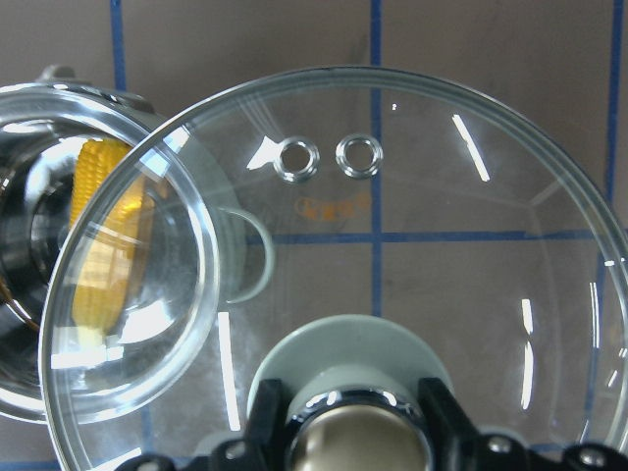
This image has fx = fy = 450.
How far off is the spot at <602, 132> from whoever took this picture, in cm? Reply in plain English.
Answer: In camera coordinates, the spot at <602, 132> has a depth of 44.8 centimeters.
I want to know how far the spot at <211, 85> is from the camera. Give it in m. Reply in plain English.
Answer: The depth of the spot at <211, 85> is 0.428 meters.
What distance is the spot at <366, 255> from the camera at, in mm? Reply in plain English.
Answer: The distance between the lens and the spot at <366, 255> is 465 millimeters.
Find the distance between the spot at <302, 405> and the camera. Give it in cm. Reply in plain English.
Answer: The spot at <302, 405> is at a depth of 12.9 centimeters.
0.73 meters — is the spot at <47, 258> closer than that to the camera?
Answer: yes
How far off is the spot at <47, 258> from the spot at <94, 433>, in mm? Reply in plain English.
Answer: Between the spot at <94, 433> and the spot at <47, 258>, the distance is 277 millimeters.
